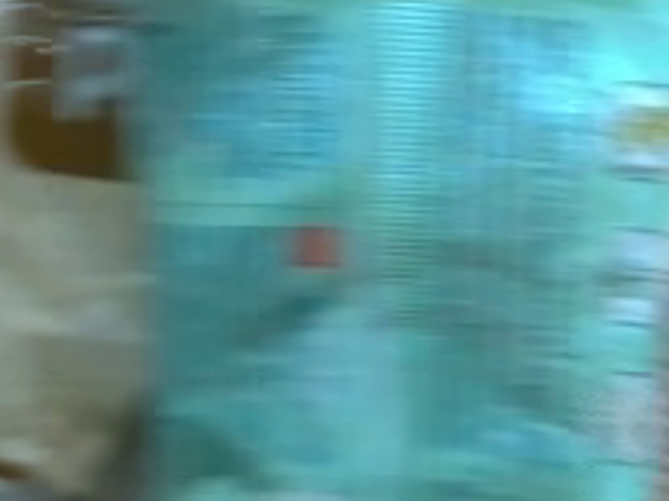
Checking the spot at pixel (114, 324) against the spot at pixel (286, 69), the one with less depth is the spot at pixel (286, 69).
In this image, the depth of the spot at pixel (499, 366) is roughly 13.8 centimetres.
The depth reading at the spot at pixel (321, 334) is 14.0 centimetres.
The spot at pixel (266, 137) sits 13.7 centimetres from the camera.
